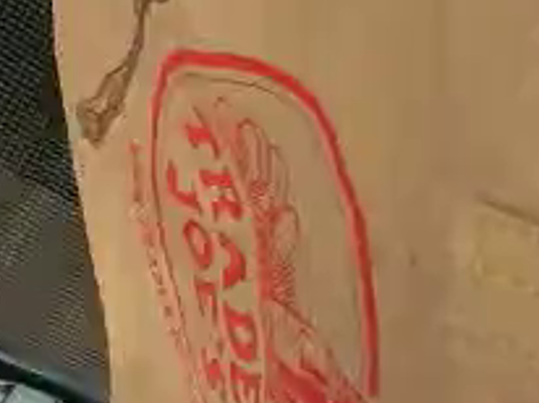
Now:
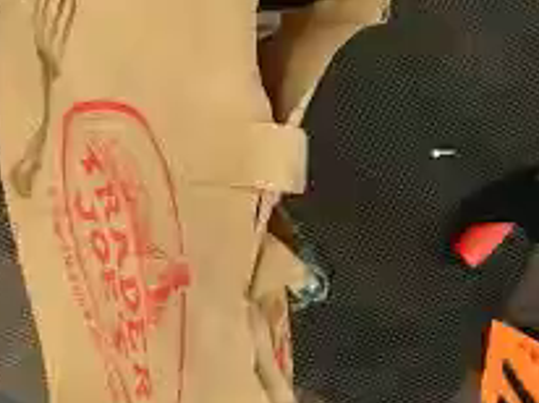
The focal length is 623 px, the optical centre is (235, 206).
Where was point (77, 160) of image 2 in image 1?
[177, 122]
